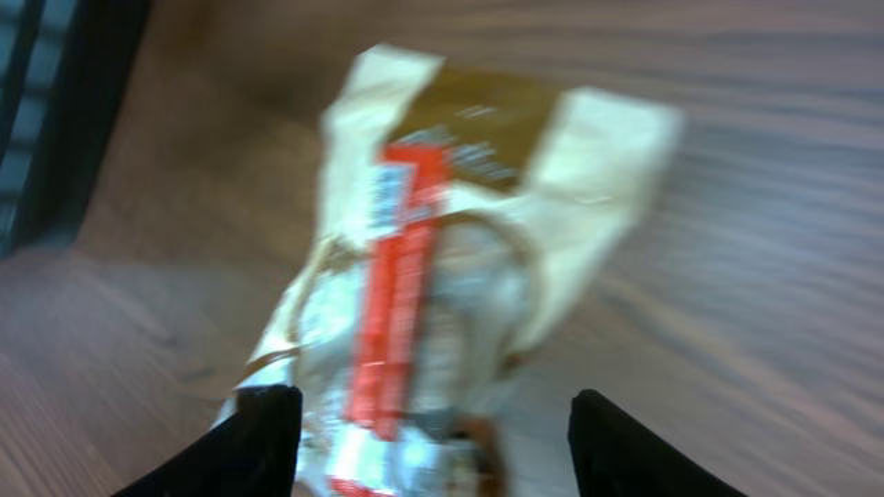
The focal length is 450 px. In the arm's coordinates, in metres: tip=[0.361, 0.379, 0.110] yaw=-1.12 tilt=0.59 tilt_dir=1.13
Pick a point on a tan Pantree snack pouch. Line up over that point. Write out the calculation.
Tan Pantree snack pouch: at (557, 151)
Where the gripper would land: (536, 330)
Gap right in the picture ~ 0.010 m
Gap up in the picture ~ 0.077 m
Picture right, in the arm's axes = (cos(yaw), sin(yaw)) = (cos(-1.12), sin(-1.12)) = (0.436, -0.900)
Picture up, in the arm's axes = (-sin(yaw), cos(yaw)) = (0.900, 0.436)
Move = gap right * picture right + gap up * picture up = 0.010 * (0.436, -0.900) + 0.077 * (0.900, 0.436) = (0.074, 0.025) m
Goal = tip + move = (0.361, 0.379) + (0.074, 0.025) = (0.435, 0.404) m
Distance to move = sqrt(0.074**2 + 0.025**2) = 0.078 m
Lined up before moving (within 0.02 m)? 0.078 >= 0.02, so no
